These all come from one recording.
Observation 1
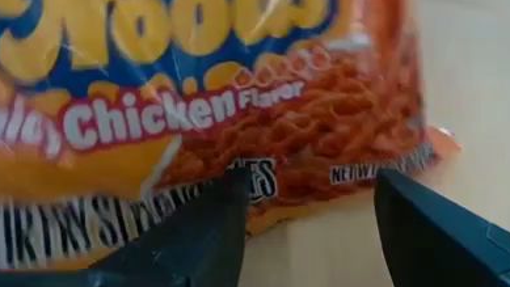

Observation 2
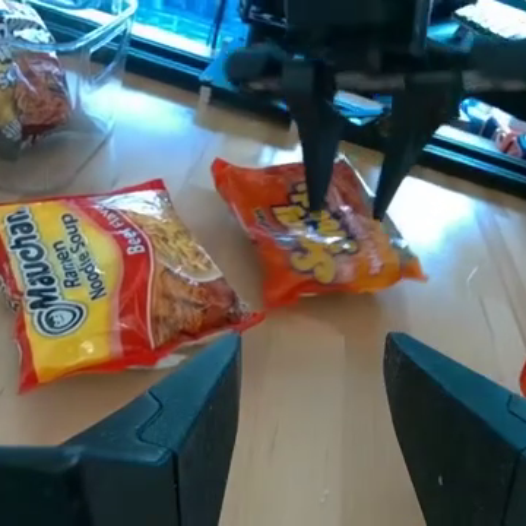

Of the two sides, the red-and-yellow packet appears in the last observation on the left.
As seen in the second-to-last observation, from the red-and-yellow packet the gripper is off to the right.
